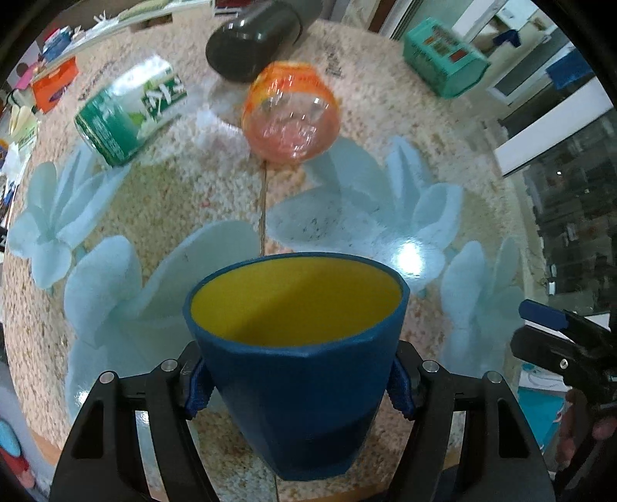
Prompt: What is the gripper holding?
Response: It is holding a blue cup with a yellow interior.

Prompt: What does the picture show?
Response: A black gripper holds a blue cup with a yellow inside above a speckled, flower-patterned table with a can, bottles and other items on it.

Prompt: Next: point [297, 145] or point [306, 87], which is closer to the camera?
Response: point [306, 87]

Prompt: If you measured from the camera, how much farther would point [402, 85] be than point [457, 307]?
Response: about 4.6 centimetres

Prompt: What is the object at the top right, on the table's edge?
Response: It is a small teal-green container, shaped like a box or basket.

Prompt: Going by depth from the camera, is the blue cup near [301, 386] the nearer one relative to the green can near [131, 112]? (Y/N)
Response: Y

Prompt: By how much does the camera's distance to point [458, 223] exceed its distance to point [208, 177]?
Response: about 4.0 centimetres

